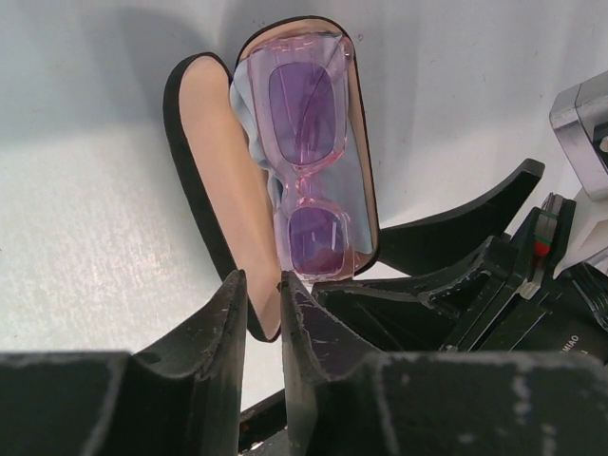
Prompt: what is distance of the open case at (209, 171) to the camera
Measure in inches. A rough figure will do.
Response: 8

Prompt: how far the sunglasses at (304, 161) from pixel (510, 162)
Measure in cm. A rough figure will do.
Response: 30

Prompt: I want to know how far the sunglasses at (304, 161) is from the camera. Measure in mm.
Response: 201

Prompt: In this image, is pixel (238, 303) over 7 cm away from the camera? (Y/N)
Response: Y.

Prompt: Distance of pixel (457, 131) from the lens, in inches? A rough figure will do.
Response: 14

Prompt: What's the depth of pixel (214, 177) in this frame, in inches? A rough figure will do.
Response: 8

